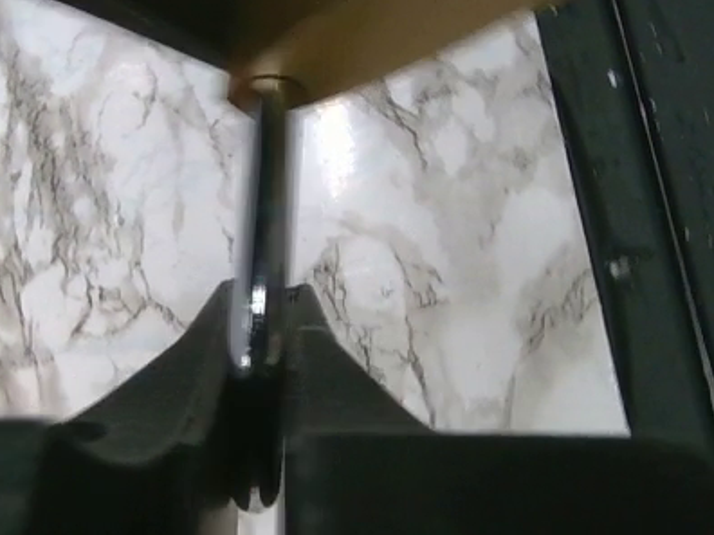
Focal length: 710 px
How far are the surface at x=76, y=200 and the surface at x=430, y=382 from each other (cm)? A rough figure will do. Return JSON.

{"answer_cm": 20}

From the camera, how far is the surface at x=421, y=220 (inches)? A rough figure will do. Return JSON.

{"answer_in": 13}

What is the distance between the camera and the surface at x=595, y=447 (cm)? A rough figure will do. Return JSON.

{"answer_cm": 4}

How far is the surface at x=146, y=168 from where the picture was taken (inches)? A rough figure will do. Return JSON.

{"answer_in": 14}

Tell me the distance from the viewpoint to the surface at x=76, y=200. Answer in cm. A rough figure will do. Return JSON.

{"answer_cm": 35}

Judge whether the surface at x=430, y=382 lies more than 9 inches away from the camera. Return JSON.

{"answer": true}

